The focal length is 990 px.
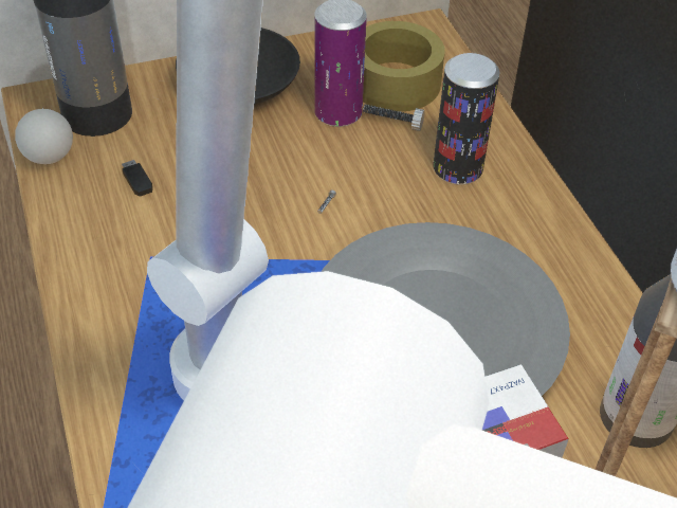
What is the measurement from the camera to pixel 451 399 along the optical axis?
0.957 ft

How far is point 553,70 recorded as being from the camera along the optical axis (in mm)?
1301

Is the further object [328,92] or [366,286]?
[328,92]

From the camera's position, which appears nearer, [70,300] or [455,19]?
[70,300]

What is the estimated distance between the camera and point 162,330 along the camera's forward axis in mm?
898

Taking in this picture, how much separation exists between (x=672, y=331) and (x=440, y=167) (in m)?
0.537

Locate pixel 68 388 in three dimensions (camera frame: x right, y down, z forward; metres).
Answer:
(-0.231, 0.115, 0.856)

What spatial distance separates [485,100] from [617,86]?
11.26 inches

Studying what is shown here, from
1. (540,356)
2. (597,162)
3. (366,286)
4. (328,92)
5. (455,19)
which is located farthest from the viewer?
(455,19)

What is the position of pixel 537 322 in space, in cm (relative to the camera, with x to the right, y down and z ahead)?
(18.1, 6.2, 89.8)

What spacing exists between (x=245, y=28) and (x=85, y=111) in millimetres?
541

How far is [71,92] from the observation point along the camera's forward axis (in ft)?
3.392

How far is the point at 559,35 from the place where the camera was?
1.267 metres

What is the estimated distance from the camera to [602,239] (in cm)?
98.7

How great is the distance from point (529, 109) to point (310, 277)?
1.147m

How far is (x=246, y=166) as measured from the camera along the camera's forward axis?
2.165ft

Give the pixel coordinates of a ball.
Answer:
[43,137]

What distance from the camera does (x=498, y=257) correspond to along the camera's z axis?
3.110ft

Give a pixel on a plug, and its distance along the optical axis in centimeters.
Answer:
[136, 178], 102.0 centimeters
